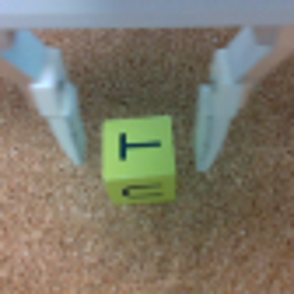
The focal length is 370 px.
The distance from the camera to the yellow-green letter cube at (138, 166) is 6.9in.
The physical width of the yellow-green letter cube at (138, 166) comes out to 1.3in.
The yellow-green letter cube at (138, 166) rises 1.4in from the work surface.
